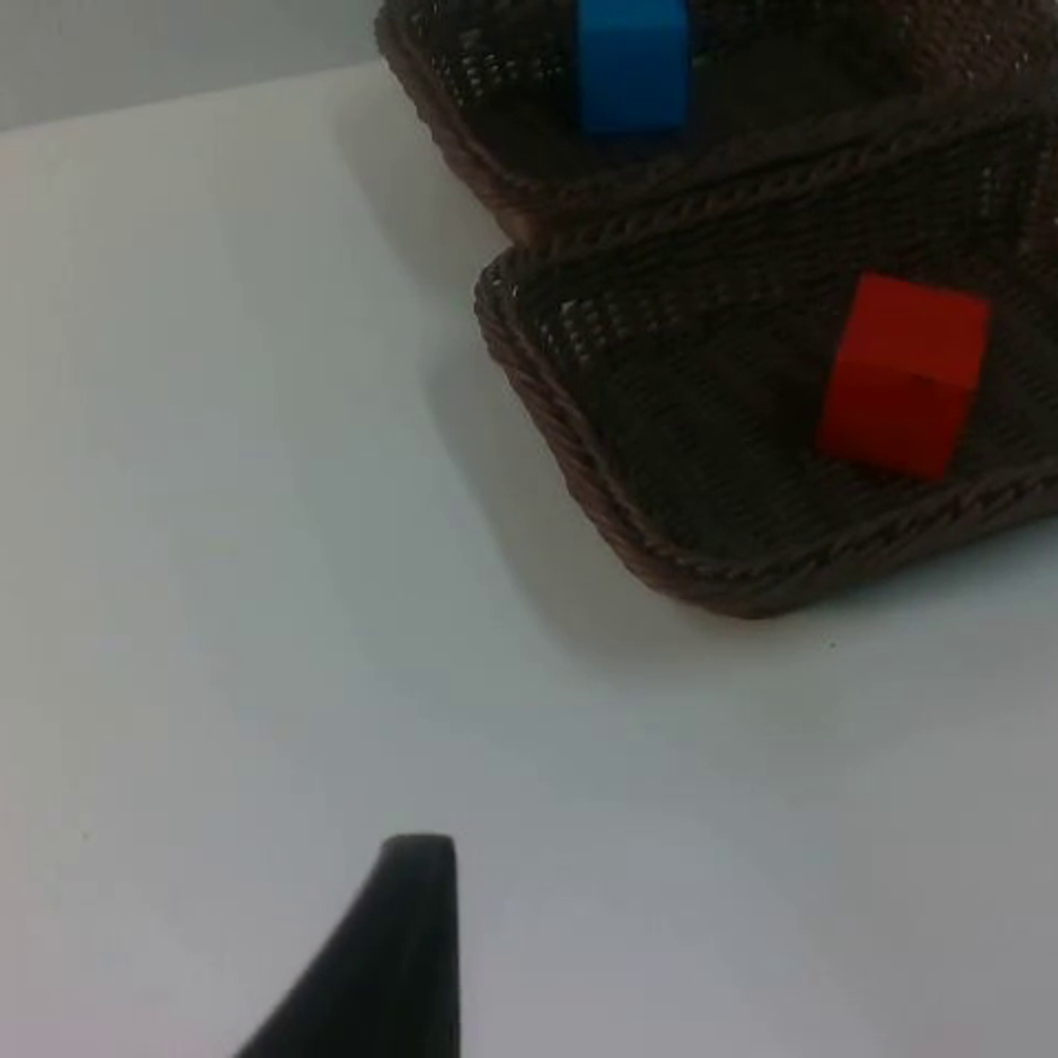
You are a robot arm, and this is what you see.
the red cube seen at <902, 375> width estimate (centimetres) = 4.8
